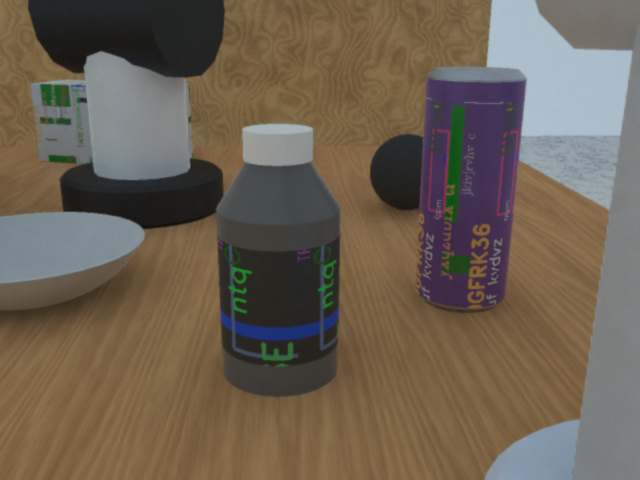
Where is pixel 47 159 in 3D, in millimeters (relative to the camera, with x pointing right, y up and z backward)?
(-324, 96, -793)

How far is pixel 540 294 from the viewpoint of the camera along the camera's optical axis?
0.409m

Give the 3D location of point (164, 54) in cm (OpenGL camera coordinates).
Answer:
(-11.6, 13.9, -50.0)

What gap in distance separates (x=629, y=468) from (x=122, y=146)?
18.47 inches

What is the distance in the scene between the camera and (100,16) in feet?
1.628

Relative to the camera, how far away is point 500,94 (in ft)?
1.120

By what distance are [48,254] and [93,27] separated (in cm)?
17.9

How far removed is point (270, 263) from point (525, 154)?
432.2 cm

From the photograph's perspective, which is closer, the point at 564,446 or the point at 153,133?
the point at 564,446

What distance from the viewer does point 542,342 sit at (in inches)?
13.65

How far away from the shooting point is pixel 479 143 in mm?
348

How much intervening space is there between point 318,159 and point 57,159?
310 mm

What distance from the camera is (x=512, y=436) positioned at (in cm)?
26.7

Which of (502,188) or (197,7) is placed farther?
(197,7)

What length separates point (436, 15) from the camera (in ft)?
3.158

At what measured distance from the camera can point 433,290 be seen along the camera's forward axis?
0.382 metres

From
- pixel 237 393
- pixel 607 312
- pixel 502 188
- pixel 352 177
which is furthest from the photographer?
pixel 352 177
